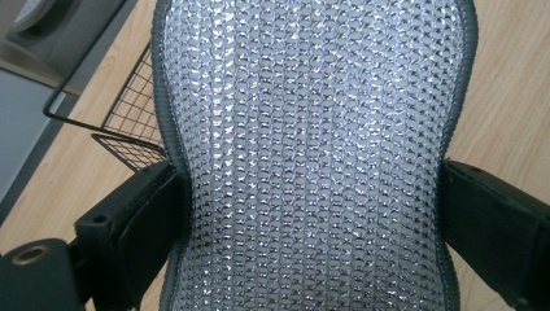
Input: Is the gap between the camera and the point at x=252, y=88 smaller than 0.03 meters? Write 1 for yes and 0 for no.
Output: 0
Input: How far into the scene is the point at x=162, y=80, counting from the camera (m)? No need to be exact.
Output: 0.08
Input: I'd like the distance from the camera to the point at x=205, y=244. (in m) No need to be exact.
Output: 0.08
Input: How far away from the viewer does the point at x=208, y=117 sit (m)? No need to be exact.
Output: 0.07
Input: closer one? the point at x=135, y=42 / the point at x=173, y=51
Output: point at x=173, y=51
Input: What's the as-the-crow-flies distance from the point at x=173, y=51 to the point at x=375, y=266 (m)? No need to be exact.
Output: 0.08
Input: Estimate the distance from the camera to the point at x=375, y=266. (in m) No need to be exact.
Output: 0.08
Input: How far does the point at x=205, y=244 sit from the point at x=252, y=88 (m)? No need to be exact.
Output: 0.05
